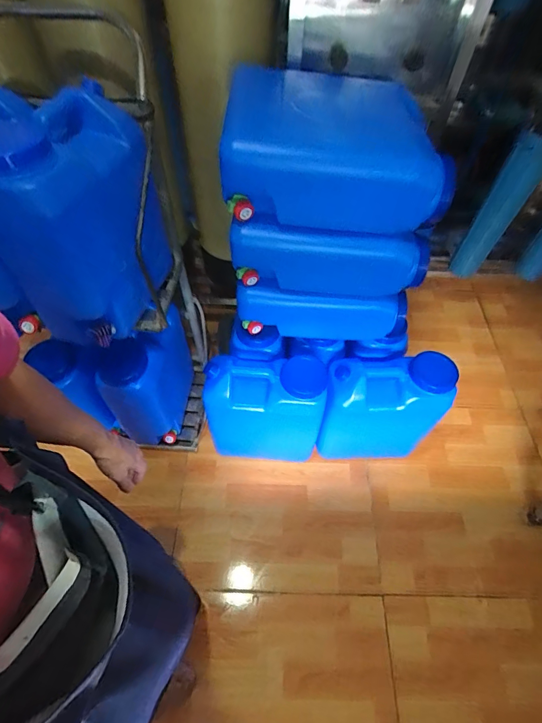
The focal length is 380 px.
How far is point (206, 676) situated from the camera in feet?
3.303

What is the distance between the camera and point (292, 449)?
125.7 centimetres

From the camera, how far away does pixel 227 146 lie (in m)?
0.705

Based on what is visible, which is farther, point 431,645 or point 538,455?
point 538,455

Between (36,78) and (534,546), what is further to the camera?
(534,546)

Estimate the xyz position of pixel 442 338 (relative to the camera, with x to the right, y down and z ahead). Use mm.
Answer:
(804, -109, 1799)

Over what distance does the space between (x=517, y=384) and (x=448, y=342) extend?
0.330 metres

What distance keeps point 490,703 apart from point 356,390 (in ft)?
2.902

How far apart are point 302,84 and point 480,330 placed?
1.396 m

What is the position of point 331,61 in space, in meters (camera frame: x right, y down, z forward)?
(0.137, -0.681, 0.870)

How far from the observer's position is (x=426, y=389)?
1051mm

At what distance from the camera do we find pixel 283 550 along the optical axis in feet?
3.877

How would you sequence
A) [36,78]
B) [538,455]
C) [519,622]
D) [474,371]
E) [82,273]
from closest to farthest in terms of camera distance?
1. [82,273]
2. [36,78]
3. [519,622]
4. [538,455]
5. [474,371]

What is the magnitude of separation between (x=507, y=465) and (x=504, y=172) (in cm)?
103.7

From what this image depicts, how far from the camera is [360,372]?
1043 millimetres

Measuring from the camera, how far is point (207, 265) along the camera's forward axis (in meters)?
1.668

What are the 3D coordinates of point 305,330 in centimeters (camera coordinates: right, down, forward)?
(9.6, -8.6, 106.7)

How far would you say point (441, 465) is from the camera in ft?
4.579

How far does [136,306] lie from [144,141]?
34.0cm

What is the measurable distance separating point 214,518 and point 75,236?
0.949 meters

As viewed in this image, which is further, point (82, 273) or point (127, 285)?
point (127, 285)

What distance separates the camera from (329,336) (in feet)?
3.565

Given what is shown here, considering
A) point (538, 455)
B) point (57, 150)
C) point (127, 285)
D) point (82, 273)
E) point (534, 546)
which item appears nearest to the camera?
point (57, 150)
